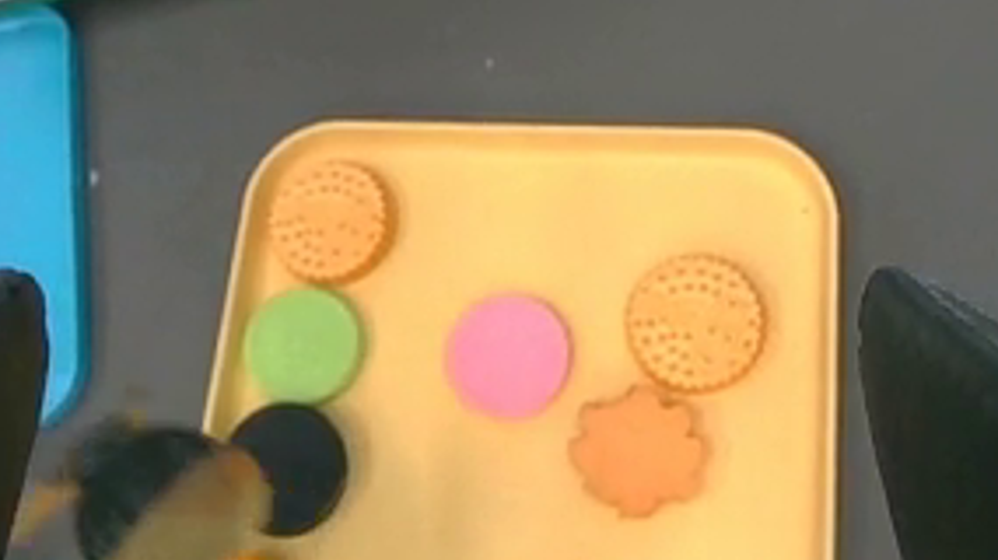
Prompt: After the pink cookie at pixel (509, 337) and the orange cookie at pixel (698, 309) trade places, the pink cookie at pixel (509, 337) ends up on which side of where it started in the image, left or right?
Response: right

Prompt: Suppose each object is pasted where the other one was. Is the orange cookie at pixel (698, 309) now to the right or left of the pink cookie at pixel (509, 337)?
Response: left

